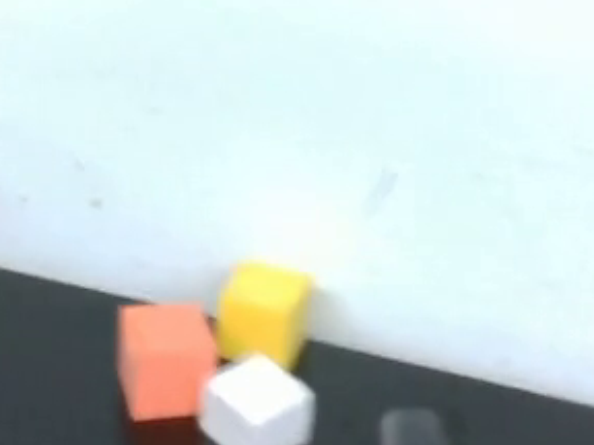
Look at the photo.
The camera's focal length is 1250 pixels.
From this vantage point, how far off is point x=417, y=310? 0.590 metres
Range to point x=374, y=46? 0.533 metres
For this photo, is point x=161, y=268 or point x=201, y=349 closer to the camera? point x=201, y=349
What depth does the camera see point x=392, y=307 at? 0.593 metres
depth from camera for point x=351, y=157 0.561 metres
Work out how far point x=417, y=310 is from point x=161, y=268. 0.128 metres
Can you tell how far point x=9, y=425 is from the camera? 0.530 metres
